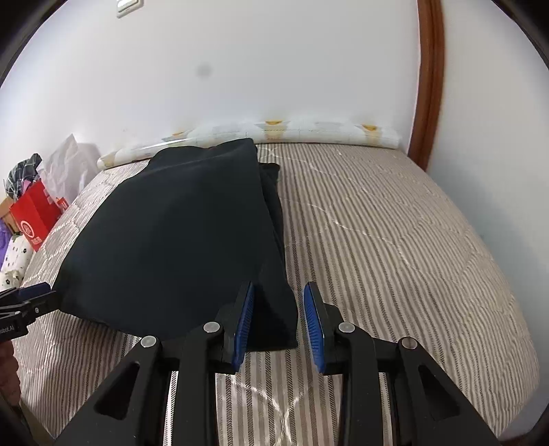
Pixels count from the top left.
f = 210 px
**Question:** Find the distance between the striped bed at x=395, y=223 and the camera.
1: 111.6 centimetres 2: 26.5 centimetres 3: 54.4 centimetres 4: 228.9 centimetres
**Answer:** 2

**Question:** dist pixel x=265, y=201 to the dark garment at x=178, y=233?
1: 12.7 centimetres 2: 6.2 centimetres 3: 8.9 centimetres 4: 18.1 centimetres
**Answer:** 3

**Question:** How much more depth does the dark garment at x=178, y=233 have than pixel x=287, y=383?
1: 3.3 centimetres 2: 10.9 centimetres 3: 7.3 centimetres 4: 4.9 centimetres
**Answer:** 1

